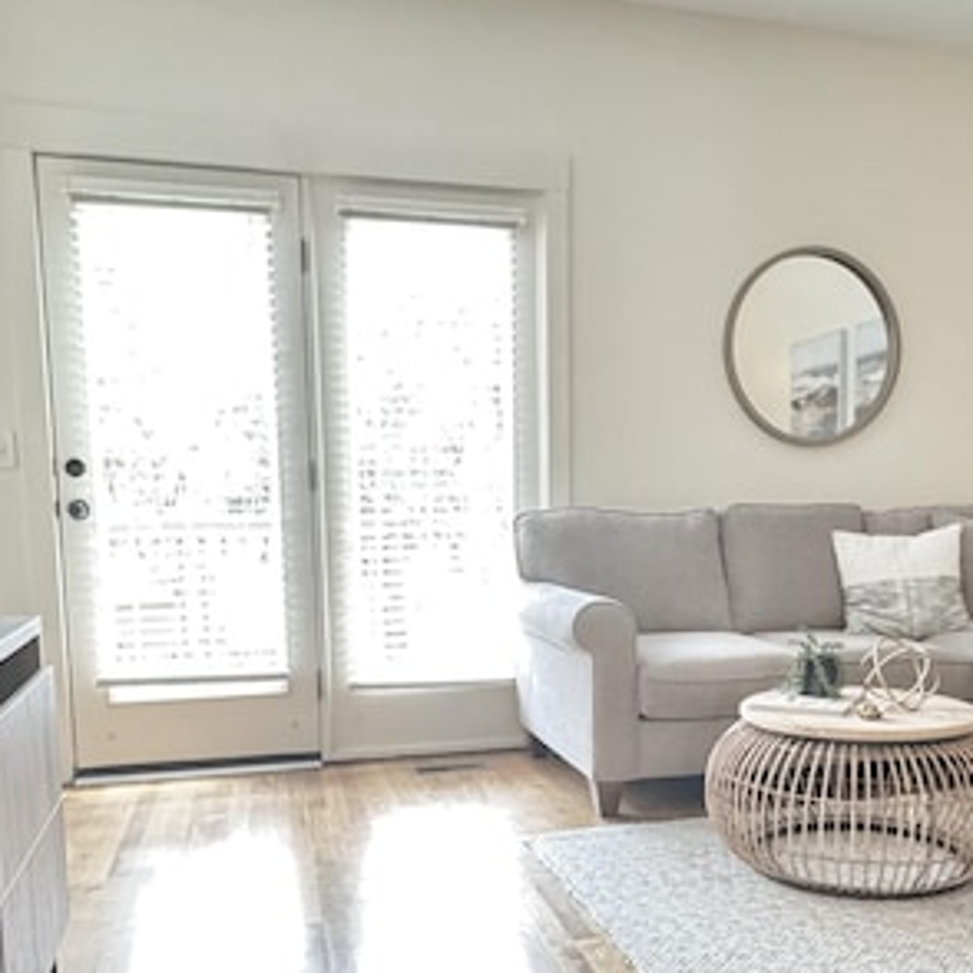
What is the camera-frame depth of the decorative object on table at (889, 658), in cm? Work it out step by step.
Opposite edges: (889, 637), (889, 719)
Physical size across the view ≈ 21.0 cm
Size in the image = 719 - 637 = 82 px
Focal length ≈ 1170 px
Distance = focal length × physical size / size in the image = 1170 × 21.0 / 82 = 299.6 cm
